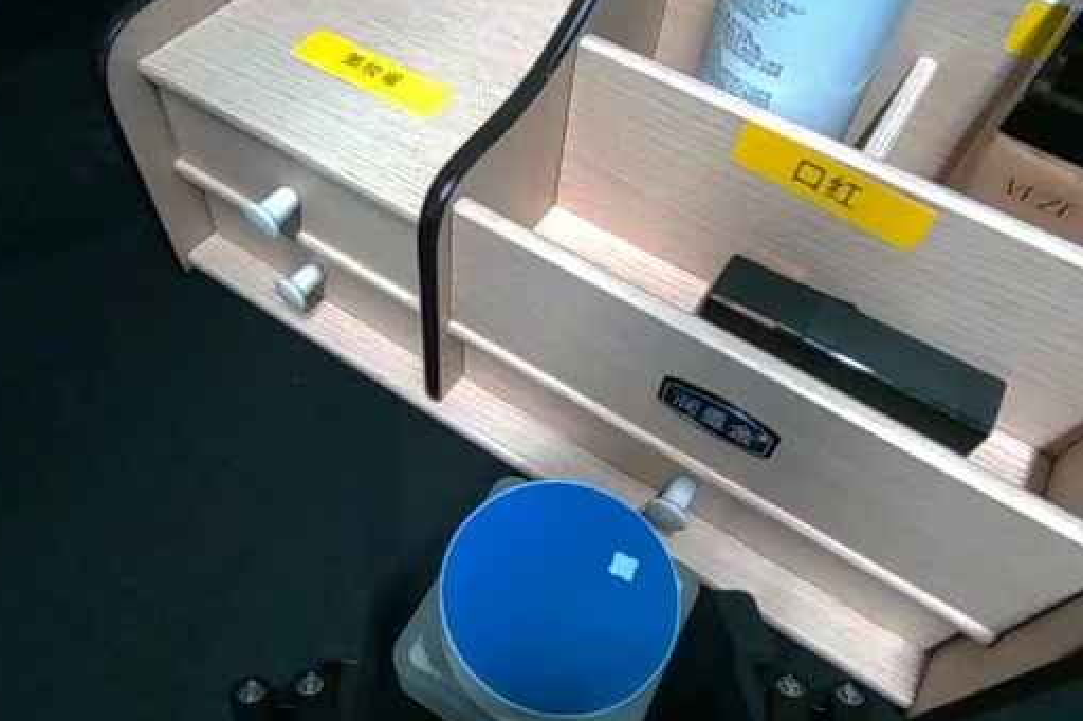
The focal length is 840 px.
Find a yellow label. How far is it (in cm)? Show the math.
Position in the image: (790, 163)
Edges: (739, 139), (927, 233)
Apparent size = sqrt((927 - 739)^2 + (233 - 139)^2) = 210 px
Real size ≈ 5.0 cm
Distance from the camera = focal length * real size / apparent size = 840 * 5.0 / 210 = 20.0 cm
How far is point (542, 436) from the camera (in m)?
0.262
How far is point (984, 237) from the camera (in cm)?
18.8
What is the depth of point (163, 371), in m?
0.272
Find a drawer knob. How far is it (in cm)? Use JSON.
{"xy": [271, 216], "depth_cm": 23.4}
